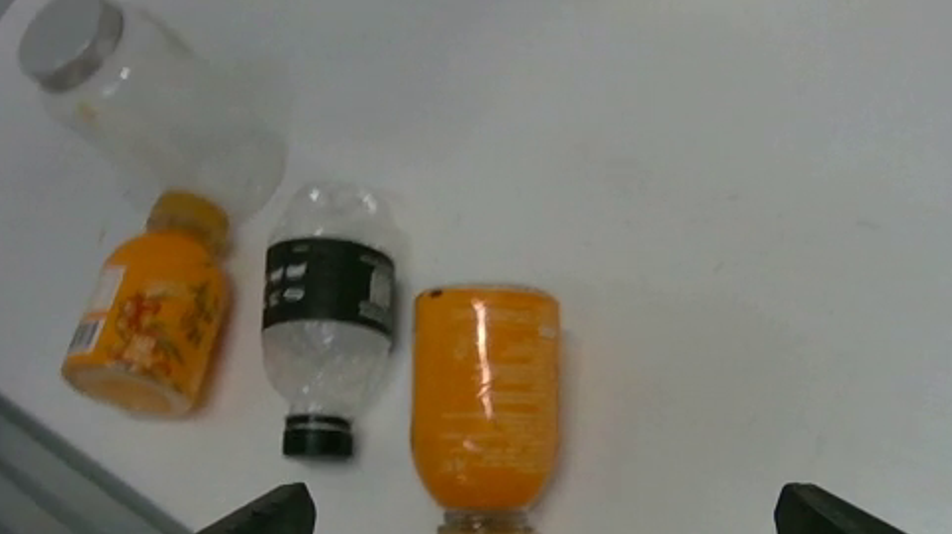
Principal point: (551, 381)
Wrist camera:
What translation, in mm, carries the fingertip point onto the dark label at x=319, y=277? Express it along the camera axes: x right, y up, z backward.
(-106, 72, -214)
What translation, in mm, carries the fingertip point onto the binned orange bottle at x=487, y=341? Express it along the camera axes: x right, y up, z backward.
(-23, 39, -158)
